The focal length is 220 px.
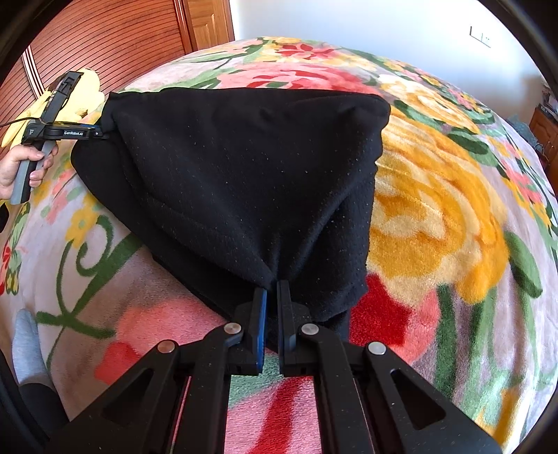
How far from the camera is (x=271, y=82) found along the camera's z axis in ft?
1.23

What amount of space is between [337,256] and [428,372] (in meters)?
0.12

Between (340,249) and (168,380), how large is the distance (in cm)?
12.4

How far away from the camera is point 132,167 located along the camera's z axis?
0.633ft

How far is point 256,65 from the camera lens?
463 millimetres

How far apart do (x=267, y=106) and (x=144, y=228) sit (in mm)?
182

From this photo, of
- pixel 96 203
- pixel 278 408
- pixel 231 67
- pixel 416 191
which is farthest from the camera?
pixel 231 67

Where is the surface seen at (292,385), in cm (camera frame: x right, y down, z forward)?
(1.3, 9.9, 11.8)

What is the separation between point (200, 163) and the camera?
185 millimetres

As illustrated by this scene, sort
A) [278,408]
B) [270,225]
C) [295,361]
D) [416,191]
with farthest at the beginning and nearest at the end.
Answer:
[416,191] → [270,225] → [278,408] → [295,361]

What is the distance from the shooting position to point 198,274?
0.495 feet

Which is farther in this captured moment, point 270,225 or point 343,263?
point 270,225

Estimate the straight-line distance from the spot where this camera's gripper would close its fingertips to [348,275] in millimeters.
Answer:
50

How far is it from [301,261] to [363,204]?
6.4cm

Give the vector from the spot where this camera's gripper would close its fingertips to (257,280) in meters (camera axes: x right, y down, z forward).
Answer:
(-0.010, -0.009, 0.001)

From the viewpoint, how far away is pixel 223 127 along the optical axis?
20.3 centimetres

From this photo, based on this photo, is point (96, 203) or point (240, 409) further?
point (96, 203)

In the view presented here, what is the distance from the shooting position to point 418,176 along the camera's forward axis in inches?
7.87

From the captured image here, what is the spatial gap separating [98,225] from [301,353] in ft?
0.93

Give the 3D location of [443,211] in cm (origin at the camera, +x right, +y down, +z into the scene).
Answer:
(17.9, -2.6, 17.3)

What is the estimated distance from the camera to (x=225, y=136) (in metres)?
0.20

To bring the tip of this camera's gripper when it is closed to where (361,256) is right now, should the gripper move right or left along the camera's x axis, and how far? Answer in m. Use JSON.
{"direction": "right", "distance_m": 0.060}

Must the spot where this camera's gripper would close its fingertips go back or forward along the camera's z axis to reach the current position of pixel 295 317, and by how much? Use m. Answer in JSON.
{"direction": "back", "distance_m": 0.042}

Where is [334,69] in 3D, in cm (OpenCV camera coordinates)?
(16.2, -43.7, 42.6)

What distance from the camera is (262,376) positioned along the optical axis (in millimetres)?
123

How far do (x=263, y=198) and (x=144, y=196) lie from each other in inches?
4.53

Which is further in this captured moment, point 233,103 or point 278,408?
point 233,103
